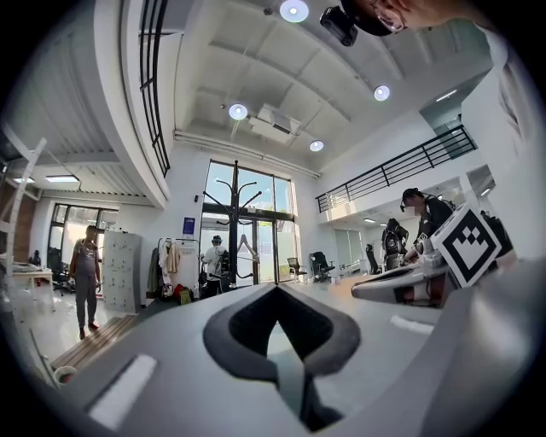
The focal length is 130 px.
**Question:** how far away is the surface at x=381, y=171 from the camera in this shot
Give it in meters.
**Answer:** 3.223 meters

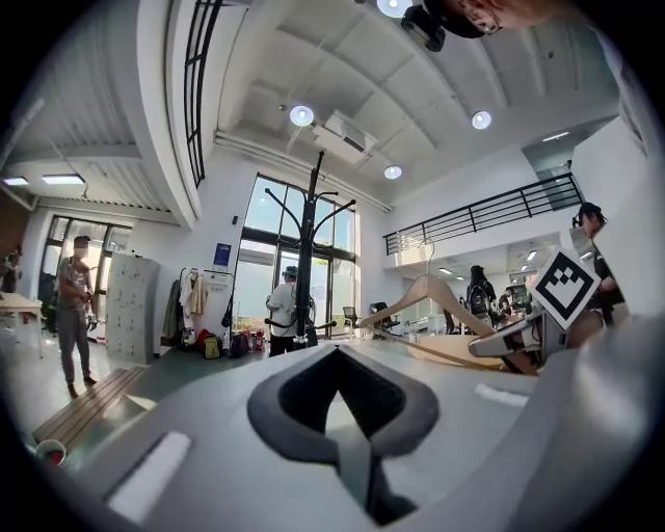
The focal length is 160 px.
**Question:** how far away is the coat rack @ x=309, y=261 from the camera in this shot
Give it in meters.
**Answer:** 0.596 meters

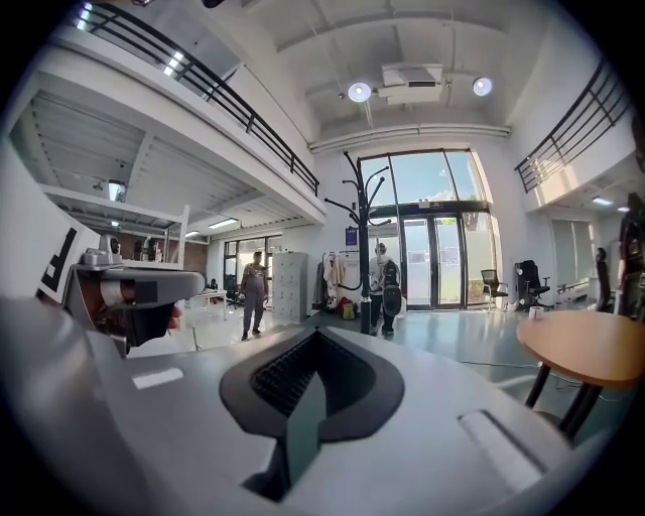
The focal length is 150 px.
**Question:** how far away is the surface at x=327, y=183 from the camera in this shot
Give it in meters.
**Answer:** 4.064 meters

